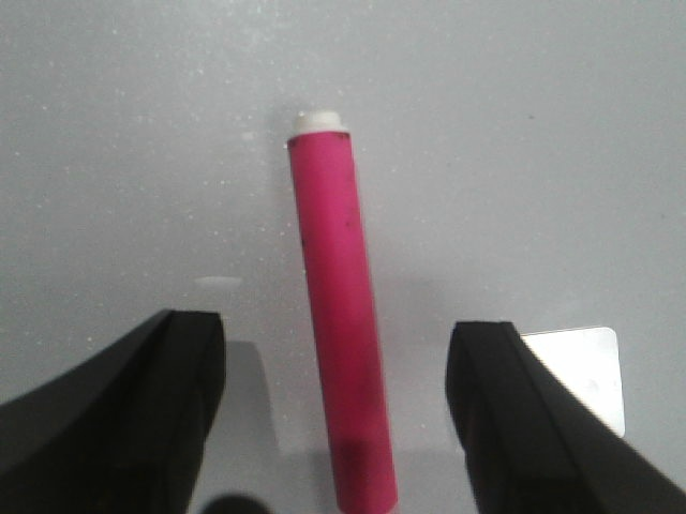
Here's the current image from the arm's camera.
Prompt: Please report the distance between the lens and the point at (485, 262). Round it. Tell me briefly.
Response: Estimated at 14 cm.

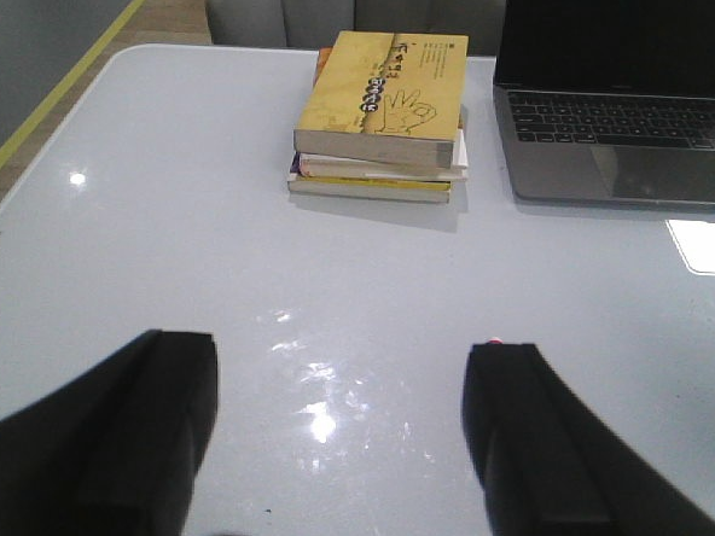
Prompt: Please report the distance between the lens and the point at (227, 320). Round it. Tell me briefly.
Response: Estimated at 45 cm.

